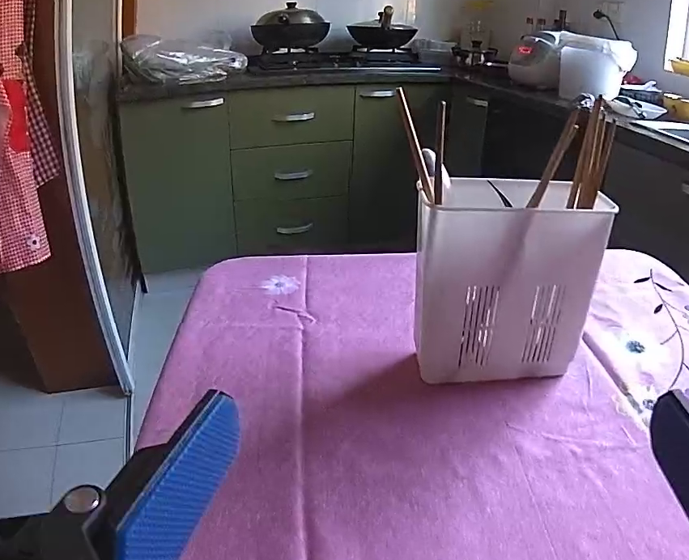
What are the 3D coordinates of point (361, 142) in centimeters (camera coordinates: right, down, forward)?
(5.6, -52.5, 186.7)

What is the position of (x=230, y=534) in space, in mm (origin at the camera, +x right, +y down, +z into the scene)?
(-78, 158, 280)

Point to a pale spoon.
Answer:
[431,165]

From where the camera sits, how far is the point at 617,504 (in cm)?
27.5

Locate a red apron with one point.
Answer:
(11, 116)

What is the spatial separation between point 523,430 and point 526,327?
0.081 meters

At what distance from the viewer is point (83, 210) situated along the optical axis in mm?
1128

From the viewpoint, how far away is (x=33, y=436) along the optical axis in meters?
1.222

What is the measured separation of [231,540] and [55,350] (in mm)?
1317

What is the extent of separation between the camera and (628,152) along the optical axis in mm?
1040

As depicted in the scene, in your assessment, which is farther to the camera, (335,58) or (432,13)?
(432,13)

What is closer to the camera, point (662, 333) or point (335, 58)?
point (662, 333)

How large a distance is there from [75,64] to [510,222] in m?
1.248

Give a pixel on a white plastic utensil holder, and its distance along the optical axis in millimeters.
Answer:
[513,282], 346 millimeters

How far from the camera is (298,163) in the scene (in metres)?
1.843

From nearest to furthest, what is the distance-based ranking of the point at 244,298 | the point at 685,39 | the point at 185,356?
the point at 185,356, the point at 244,298, the point at 685,39

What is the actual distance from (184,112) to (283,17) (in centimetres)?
52.8

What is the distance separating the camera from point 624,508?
0.271 m

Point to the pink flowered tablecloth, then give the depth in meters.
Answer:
(448,536), 0.274 meters

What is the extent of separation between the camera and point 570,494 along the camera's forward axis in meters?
0.291

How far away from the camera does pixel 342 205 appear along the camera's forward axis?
1.980 metres
